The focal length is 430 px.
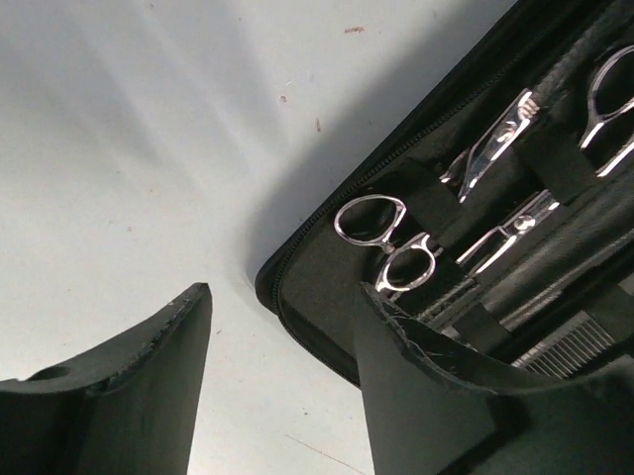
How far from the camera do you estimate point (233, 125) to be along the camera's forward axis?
0.169 metres

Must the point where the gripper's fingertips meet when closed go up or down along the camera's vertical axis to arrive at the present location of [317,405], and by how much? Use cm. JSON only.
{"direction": "down", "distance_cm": 7.7}

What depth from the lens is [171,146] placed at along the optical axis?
17.0 centimetres

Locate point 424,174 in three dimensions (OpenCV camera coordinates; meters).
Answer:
(0.043, -0.025, 0.175)

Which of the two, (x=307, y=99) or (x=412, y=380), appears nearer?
(x=412, y=380)

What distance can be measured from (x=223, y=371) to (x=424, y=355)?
0.541ft

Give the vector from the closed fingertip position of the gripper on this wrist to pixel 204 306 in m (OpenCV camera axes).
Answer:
(-0.022, 0.002, -0.019)

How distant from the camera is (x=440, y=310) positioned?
0.681 feet

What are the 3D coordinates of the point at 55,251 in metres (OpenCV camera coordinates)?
(-0.118, 0.007, 0.183)

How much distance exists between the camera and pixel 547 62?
16.2 cm

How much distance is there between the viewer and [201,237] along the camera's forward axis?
18.9 centimetres

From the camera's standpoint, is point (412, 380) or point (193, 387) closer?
point (412, 380)

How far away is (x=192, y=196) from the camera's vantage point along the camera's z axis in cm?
18.0

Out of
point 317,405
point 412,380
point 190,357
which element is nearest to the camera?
point 412,380

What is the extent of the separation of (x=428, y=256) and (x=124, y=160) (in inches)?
5.38

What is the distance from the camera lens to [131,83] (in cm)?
15.7

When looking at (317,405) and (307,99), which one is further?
(317,405)

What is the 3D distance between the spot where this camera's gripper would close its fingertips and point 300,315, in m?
0.059

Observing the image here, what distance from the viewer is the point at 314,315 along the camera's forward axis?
20.5 cm

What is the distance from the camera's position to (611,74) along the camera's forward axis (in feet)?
0.551

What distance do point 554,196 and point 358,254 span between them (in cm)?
8.5

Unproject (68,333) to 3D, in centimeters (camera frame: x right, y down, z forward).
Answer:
(-12.4, 4.8, 20.3)

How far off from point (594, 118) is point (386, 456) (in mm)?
154

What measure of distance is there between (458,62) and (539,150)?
0.159 ft

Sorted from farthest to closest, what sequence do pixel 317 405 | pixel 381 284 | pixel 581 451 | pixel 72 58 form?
1. pixel 317 405
2. pixel 381 284
3. pixel 72 58
4. pixel 581 451

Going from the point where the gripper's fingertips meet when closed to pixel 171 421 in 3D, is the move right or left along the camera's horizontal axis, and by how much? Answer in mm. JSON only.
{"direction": "left", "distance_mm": 19}

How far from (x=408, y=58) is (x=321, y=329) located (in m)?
0.126
